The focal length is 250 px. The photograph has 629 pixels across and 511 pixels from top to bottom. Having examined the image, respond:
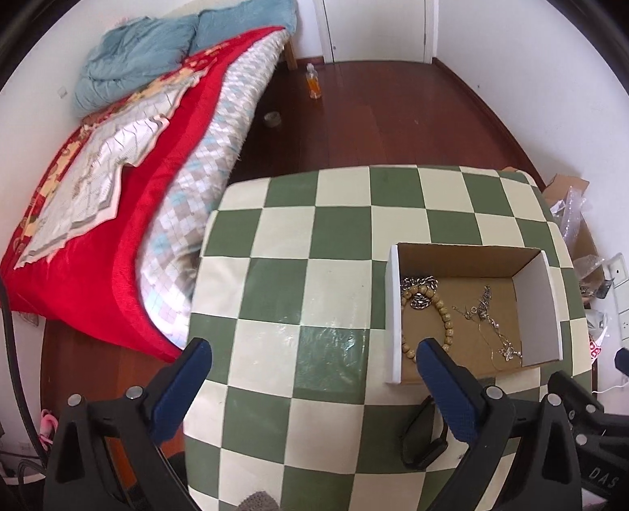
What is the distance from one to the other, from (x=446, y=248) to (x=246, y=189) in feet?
0.94

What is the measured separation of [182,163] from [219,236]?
0.633 ft

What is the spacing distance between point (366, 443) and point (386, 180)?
1.052ft

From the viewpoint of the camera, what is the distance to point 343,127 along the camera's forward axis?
1.07 meters

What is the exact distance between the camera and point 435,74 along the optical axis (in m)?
1.33

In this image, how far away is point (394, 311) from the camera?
17.9 cm

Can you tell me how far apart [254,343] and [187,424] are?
5.36 inches

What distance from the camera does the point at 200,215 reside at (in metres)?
0.38

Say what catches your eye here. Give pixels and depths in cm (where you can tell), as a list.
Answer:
- wooden bead bracelet (447, 316)
- open cardboard box (540, 312)
- green-and-cream checked table (303, 276): 27.8 cm
- red quilt (125, 238): 28.6 cm
- black band (422, 442)

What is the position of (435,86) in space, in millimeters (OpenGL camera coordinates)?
(798, 1128, -1224)

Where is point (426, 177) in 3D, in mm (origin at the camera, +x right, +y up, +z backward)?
(159, 113, -319)

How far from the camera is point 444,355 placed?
0.279 ft

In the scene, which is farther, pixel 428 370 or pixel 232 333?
pixel 232 333

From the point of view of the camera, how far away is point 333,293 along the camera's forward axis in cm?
26.3

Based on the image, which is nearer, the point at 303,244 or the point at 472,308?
the point at 472,308

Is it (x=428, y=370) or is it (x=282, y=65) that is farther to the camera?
(x=282, y=65)

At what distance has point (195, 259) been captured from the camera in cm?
34.3

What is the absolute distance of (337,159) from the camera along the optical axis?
3.160 ft
